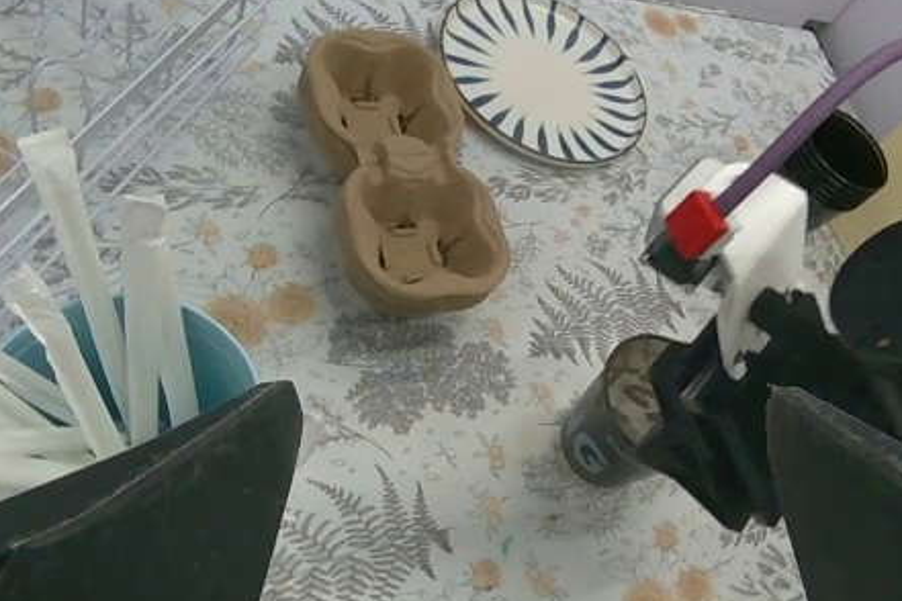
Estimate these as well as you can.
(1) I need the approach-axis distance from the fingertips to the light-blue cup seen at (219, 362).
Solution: 0.121 m
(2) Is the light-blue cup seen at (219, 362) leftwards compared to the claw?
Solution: Yes
